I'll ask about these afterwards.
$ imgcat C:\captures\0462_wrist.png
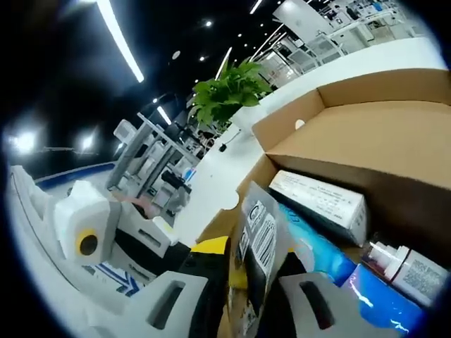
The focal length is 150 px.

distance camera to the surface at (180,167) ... 2.404 m
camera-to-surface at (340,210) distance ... 0.084 m
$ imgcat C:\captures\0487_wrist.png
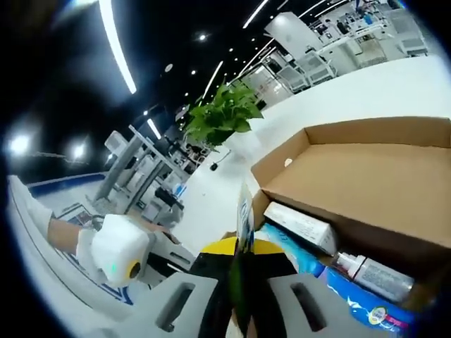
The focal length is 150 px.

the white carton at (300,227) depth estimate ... 0.162 m
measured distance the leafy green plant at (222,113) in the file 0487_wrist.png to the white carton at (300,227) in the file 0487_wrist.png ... 0.528 m
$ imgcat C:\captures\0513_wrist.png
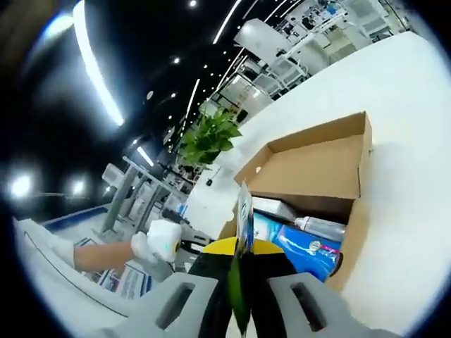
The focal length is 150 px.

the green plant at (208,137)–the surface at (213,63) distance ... 5.601 m
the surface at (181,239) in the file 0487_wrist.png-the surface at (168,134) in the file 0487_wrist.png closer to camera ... the surface at (181,239) in the file 0487_wrist.png
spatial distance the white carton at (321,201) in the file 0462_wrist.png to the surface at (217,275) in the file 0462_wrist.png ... 0.093 m
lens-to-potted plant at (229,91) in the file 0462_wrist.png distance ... 0.503 m
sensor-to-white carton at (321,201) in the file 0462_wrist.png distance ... 0.104 m
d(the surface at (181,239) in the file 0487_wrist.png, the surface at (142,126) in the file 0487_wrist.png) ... 3.672 m
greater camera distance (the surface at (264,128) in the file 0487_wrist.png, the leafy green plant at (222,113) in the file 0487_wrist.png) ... the surface at (264,128) in the file 0487_wrist.png
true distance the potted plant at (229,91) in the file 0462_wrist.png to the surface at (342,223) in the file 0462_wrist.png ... 0.551 m
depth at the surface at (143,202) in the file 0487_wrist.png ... 2.652 m
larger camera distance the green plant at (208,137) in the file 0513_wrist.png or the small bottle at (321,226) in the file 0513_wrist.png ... the green plant
